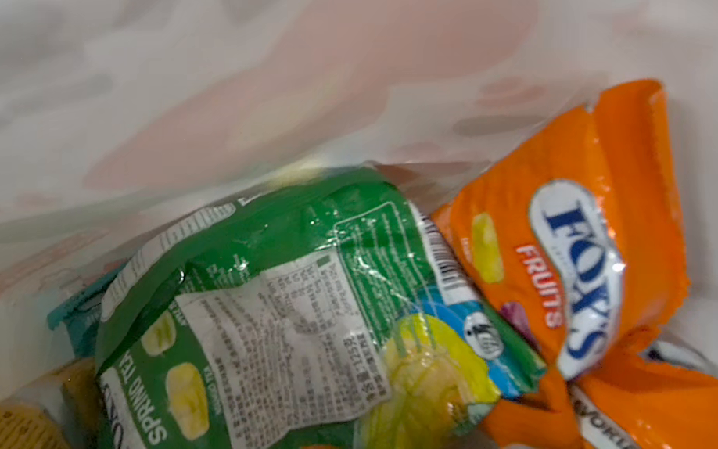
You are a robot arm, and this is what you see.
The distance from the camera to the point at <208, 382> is 0.131 m.
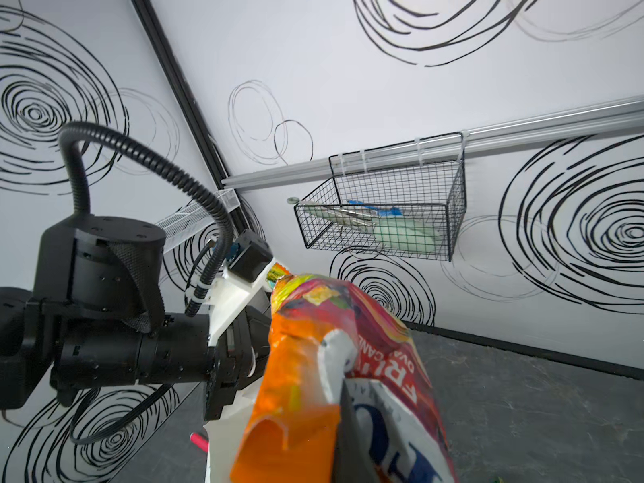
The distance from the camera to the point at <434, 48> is 0.423 m.
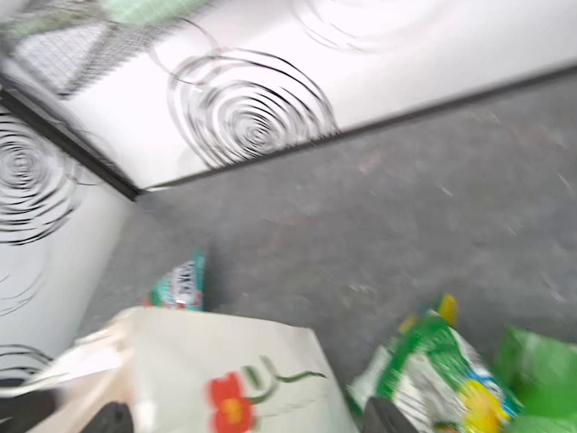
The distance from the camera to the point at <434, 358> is 0.290 m.
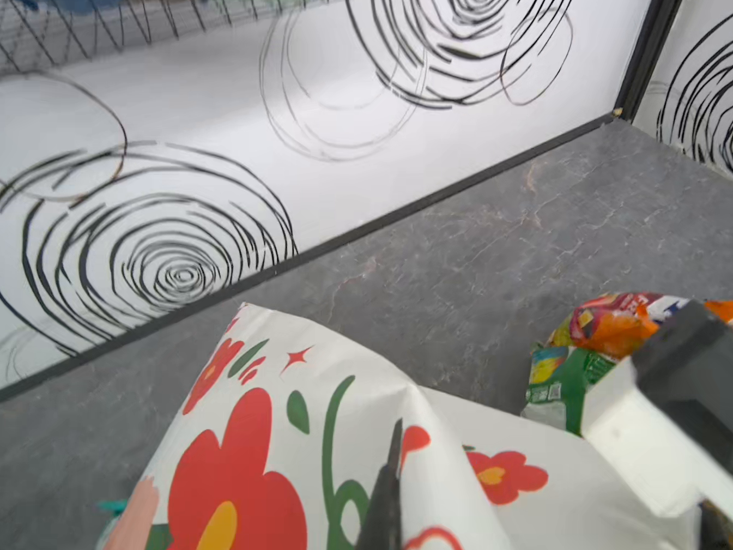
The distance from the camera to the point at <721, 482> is 0.079 m.
